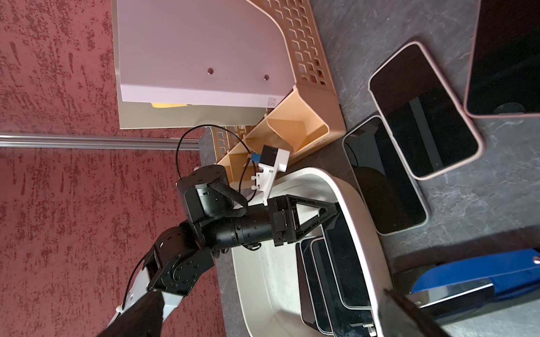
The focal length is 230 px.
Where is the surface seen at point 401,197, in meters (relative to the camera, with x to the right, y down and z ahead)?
(0.172, 0.035, 0.305)

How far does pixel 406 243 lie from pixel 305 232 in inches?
5.28

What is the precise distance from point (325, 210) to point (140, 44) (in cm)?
33.6

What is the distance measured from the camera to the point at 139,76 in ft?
0.952

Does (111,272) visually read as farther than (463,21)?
Yes

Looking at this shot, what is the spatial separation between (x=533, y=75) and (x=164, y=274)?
1.443 feet

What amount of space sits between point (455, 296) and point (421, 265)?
0.050 meters

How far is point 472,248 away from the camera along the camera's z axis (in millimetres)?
254

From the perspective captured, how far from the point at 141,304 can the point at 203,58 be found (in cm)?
31.5

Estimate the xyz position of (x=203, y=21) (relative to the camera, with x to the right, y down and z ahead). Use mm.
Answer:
(-96, -198, 339)

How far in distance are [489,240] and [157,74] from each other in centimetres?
42.1

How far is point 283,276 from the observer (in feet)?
1.712

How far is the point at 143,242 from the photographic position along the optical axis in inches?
32.01

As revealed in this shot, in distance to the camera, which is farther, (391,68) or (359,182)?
(359,182)

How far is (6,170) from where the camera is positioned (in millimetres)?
683

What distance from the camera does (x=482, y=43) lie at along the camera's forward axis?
23.7cm

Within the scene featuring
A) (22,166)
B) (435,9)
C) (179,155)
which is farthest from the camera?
(179,155)

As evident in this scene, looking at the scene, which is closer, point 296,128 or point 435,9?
point 435,9

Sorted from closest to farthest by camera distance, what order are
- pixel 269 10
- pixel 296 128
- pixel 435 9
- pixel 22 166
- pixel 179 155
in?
pixel 435 9 < pixel 269 10 < pixel 296 128 < pixel 22 166 < pixel 179 155

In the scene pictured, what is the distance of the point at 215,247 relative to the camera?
0.354 m

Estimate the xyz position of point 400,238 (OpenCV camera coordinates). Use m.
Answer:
(0.178, 0.089, 0.315)

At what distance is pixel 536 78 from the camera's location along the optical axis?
20.9 cm

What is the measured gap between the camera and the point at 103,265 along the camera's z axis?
2.407 feet
